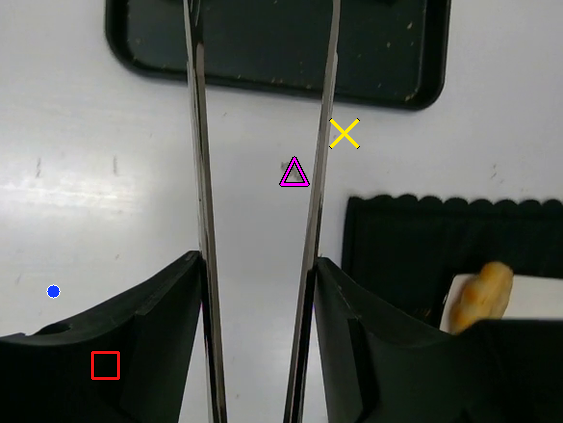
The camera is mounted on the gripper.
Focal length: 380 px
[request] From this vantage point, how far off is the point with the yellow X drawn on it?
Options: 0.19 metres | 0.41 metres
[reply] 0.41 metres
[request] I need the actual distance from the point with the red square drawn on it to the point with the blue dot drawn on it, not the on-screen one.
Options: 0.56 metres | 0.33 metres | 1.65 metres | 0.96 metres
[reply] 0.33 metres
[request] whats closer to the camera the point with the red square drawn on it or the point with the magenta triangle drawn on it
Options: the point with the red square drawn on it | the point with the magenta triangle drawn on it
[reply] the point with the red square drawn on it
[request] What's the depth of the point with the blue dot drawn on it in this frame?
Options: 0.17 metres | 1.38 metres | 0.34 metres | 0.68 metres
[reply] 0.34 metres
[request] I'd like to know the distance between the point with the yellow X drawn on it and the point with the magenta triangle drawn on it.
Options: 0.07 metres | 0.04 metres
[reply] 0.07 metres
